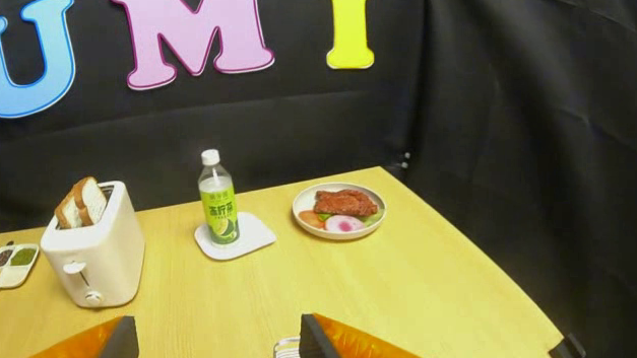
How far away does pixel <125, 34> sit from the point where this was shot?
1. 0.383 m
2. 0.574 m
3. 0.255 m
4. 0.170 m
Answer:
2
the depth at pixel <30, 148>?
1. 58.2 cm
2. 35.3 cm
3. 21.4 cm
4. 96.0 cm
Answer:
1
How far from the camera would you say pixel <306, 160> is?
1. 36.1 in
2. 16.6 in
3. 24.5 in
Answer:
1
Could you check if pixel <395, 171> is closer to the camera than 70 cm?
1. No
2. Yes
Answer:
1
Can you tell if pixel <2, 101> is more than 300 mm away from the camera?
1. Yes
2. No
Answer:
1
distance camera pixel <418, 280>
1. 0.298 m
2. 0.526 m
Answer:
2
